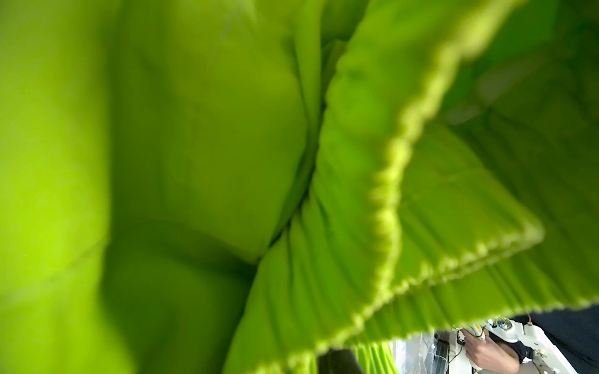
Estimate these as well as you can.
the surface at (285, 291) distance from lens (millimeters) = 61
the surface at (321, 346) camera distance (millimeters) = 54
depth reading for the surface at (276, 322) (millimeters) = 58
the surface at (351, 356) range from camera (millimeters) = 62
